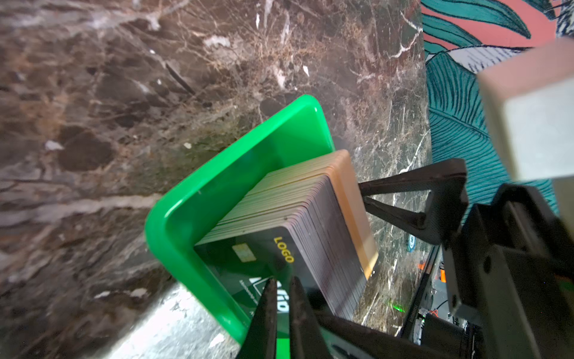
how far is the credit cards at 298,199 from pixel 362,74 in real life
No need to be exact. Reply in plain English. -> distance from pixel 362,74 to the credit cards at 298,199 is roughly 0.19 m
Is the gap between the camera and pixel 119,154 smaller than 0.06 m? Return a boolean. -> False
How far is pixel 331,125 away from pixel 295,25? No need to be exact. Reply in plain English. -> Pixel 331,125 and pixel 295,25 are 0.08 m apart.
What depth would a depth sensor at the camera report for pixel 295,25? No need to be exact. Reply in plain English. -> In this image, the depth of pixel 295,25 is roughly 0.15 m.
0.18 m: is the credit cards at 298,199 farther than that from the camera? Return a boolean. -> False
Pixel 310,198 or pixel 436,207, which one's closer? Reply in plain English. -> Of the two, pixel 436,207 and pixel 310,198, the one nearest the camera is pixel 310,198.
If I'm looking through this camera, how far away is pixel 331,125? No need to be exact. Reply in plain English. -> Seen from the camera, pixel 331,125 lies at a depth of 0.19 m.
